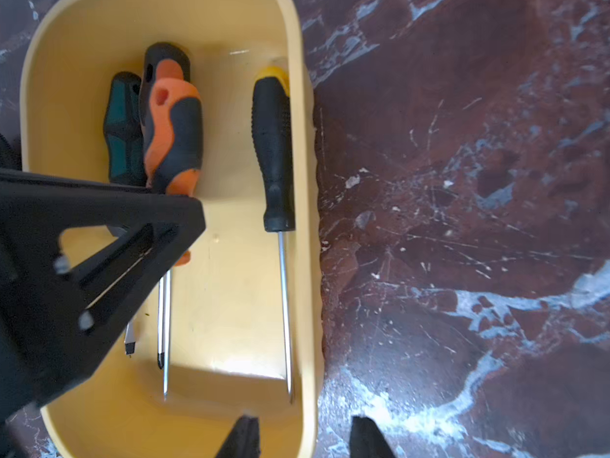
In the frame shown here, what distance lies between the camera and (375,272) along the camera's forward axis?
0.635ft

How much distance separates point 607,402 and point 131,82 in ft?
1.031

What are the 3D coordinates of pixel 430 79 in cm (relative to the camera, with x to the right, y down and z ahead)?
(6.9, -7.7, 18.5)

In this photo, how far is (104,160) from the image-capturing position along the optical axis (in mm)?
222

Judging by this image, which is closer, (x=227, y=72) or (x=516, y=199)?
(x=516, y=199)

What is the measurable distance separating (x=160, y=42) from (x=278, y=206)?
0.381 ft

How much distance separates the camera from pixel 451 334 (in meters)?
0.182

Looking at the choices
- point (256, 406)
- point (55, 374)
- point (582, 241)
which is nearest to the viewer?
point (55, 374)

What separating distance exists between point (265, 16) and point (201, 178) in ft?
0.331

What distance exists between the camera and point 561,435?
6.55 inches

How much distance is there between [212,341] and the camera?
0.735 feet

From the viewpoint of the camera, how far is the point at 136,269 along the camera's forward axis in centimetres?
13.8

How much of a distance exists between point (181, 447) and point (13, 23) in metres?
0.341

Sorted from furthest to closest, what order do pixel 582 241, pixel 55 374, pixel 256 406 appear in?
pixel 256 406, pixel 582 241, pixel 55 374

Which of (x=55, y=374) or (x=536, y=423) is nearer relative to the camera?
(x=55, y=374)

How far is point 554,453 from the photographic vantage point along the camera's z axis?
16.7 centimetres

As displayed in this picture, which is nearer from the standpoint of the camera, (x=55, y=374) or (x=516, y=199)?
(x=55, y=374)

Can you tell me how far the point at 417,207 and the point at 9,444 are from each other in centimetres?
18.7

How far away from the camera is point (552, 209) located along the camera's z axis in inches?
6.64

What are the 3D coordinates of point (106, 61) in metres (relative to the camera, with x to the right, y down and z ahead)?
(-0.123, -0.097, 0.207)

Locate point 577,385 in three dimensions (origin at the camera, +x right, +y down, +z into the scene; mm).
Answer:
(138, 74, 165)

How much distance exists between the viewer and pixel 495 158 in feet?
0.577

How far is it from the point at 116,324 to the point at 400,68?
0.185 meters
